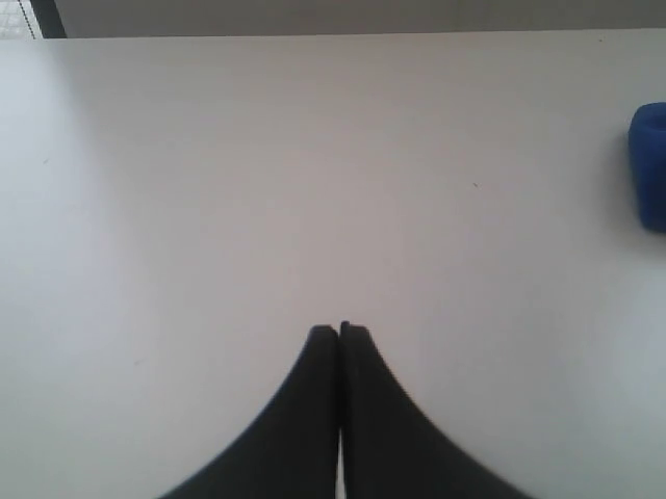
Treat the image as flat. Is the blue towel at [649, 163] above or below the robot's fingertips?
Above
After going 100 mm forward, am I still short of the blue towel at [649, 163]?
Yes
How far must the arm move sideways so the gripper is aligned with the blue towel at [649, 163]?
Right 22.9 cm
